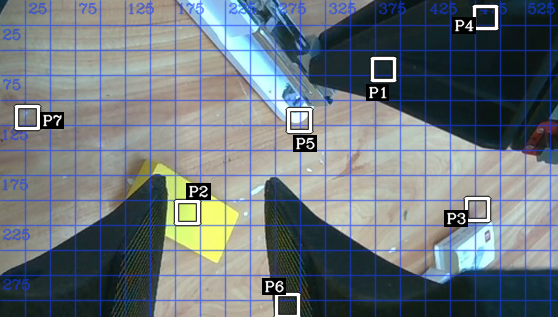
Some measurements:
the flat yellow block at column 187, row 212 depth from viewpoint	0.20 m
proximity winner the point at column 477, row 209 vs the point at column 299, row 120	the point at column 299, row 120
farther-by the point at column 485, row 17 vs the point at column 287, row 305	0.06 m
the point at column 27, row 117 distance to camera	0.17 m
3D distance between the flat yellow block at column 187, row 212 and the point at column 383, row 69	0.10 m
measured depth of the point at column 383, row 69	0.19 m
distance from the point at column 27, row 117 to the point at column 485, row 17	0.16 m
